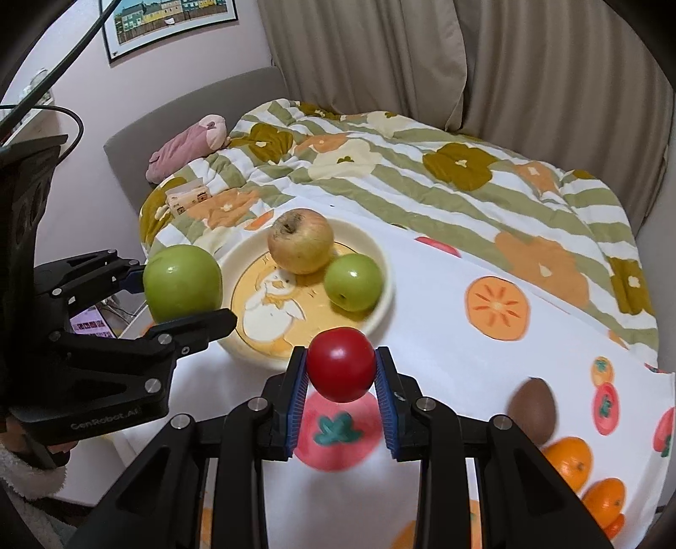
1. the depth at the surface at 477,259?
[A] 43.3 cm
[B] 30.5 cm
[B] 30.5 cm
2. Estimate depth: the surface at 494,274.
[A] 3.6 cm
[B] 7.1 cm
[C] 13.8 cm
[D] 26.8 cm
[D] 26.8 cm
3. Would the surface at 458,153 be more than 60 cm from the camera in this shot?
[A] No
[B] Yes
[B] Yes
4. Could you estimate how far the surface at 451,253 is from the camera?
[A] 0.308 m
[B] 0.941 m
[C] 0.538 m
[A] 0.308 m
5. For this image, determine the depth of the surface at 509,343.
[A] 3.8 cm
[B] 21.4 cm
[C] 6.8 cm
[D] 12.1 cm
[B] 21.4 cm
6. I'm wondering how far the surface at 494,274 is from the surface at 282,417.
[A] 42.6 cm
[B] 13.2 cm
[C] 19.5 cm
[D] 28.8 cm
[D] 28.8 cm
